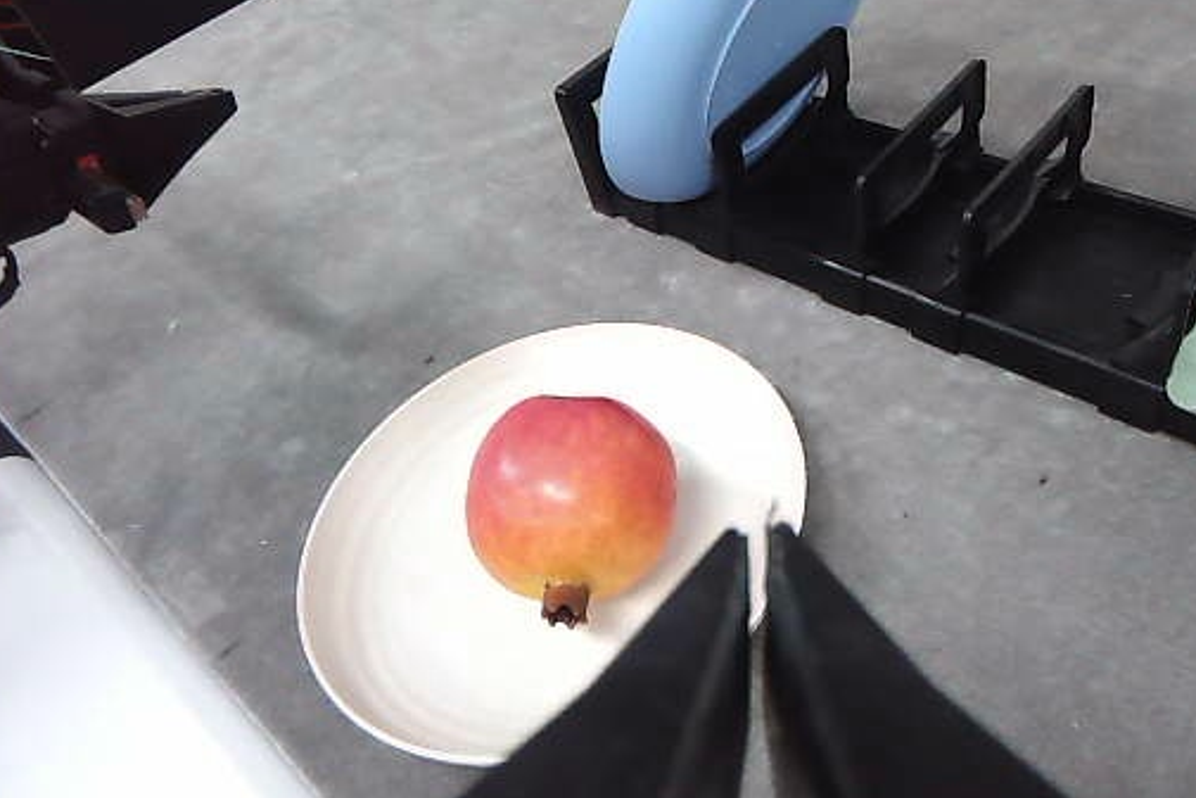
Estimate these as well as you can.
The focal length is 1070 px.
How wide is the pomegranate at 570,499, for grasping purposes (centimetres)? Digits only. 7.9
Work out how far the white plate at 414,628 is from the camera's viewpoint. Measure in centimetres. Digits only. 41.4
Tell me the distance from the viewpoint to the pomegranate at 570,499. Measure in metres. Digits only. 0.383
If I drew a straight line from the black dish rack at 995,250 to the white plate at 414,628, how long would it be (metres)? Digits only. 0.293
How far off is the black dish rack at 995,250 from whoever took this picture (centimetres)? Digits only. 49.0
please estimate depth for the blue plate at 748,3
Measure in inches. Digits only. 18.0
